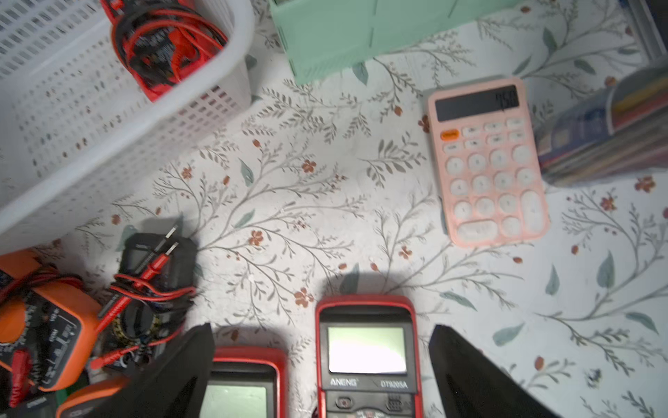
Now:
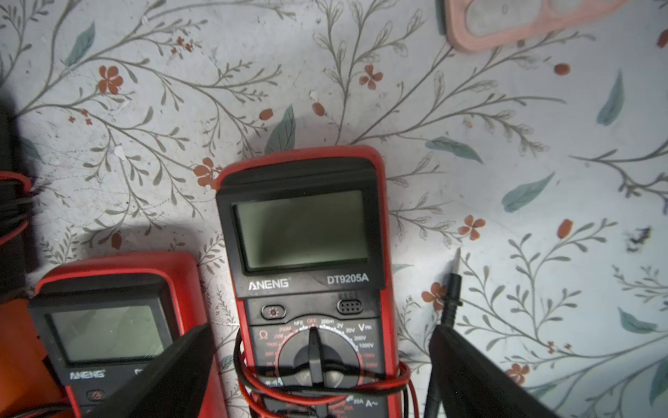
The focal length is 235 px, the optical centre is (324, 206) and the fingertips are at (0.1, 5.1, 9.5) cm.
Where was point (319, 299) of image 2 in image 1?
[375, 397]
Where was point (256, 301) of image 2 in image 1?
[333, 393]
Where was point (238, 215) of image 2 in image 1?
[328, 334]
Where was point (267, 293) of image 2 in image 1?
[341, 388]
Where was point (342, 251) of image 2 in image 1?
[391, 365]
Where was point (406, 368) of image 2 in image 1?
out of view
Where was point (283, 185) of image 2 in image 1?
[356, 318]
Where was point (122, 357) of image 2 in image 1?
out of view
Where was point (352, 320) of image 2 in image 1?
[395, 416]
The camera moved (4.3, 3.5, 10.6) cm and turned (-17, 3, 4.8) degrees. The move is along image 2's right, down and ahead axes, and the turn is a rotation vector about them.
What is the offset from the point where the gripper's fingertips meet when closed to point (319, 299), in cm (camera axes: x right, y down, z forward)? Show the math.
Same point in image 1: (375, 397)
Lens distortion: small
With the camera's turn undone = (375, 397) rotated by (17, -3, -4.8) degrees = (366, 297)
Shift in x = 366 - 319 = 47 px
Pixels from centre = 366 - 324 = 42 px
Depth = (focal length · move right - pixels from centre · move ahead) / shift = (235 · 4.3 - 42 · 10.6) / 47 = (1010.5 - 445.2) / 47 = 565.3 / 47 = 12.0 cm
Right of the camera ≈ -0.2 cm
Down from the camera ≈ 4.4 cm
Offset = (right, down, depth) - fingertips = (-0.2, 4.4, 12.0) - (0.1, 5.1, 9.5) = (-0.3, -0.7, 2.5) cm
Between the fingers? no
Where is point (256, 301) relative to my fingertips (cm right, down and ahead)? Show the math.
Same point in image 1: (333, 393)
Lens distortion: small
With the camera's turn undone = (333, 393) rotated by (17, -3, -4.8) degrees = (331, 298)
Shift in x = 331 - 256 = 75 px
Pixels from centre = 331 - 324 = 7 px
Depth = (focal length · move right - pixels from centre · move ahead) / shift = (235 · 4.3 - 7 · 10.6) / 75 = (1010.5 - 74.2) / 75 = 936.3 / 75 = 12.5 cm
Right of the camera ≈ -3.6 cm
Down from the camera ≈ 4.7 cm
Offset = (right, down, depth) - fingertips = (-3.6, 4.7, 12.5) - (0.1, 5.1, 9.5) = (-3.7, -0.4, 3.0) cm
Between the fingers? no
